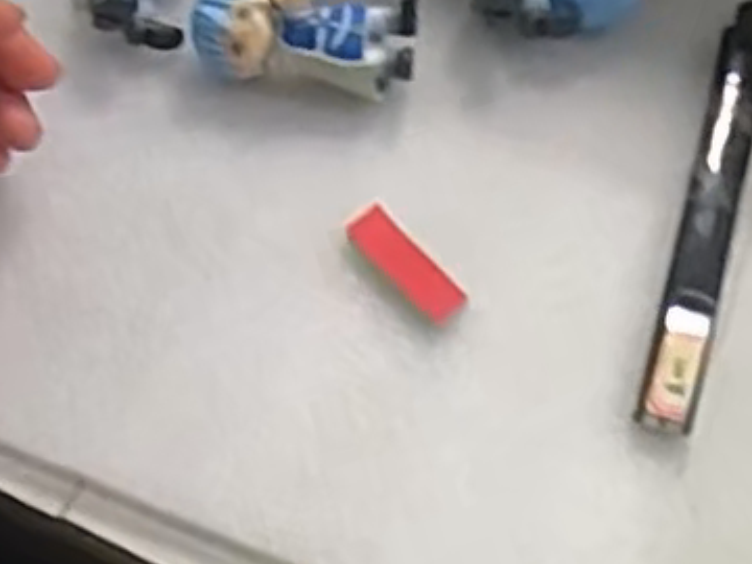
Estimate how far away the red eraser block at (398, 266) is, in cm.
35.1
